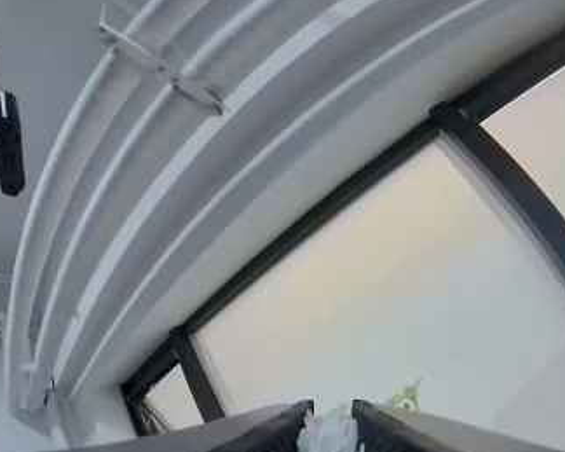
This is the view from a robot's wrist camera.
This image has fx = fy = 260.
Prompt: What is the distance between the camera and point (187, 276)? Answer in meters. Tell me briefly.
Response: The distance between the lens and point (187, 276) is 1.023 m.

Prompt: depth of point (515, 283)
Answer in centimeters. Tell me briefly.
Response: Point (515, 283) is at a depth of 62.8 cm.

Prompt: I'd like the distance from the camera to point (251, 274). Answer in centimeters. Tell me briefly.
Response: Relative to the camera, point (251, 274) sits at a depth of 114.1 cm.

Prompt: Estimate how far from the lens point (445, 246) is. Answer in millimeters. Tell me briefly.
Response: The estimated depth of point (445, 246) from the camera is 788 mm.

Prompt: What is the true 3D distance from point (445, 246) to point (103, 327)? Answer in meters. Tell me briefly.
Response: distance from point (445, 246) to point (103, 327) is roughly 1.730 m

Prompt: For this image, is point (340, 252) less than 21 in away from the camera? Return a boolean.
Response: False

